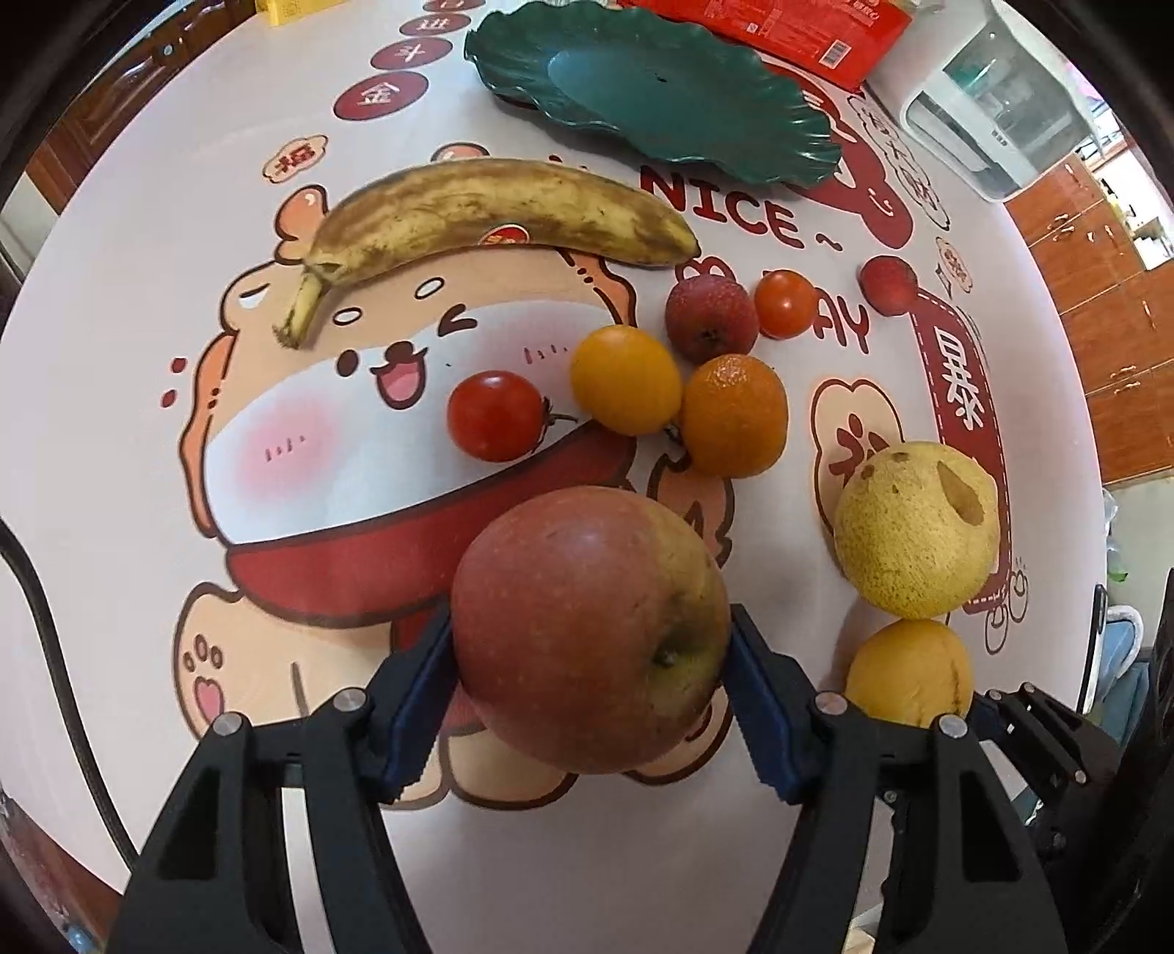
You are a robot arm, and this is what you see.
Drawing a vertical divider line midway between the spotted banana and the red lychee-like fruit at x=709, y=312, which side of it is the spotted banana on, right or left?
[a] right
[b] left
[b] left
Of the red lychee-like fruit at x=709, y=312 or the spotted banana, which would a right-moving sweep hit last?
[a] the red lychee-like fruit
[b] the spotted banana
[a] the red lychee-like fruit
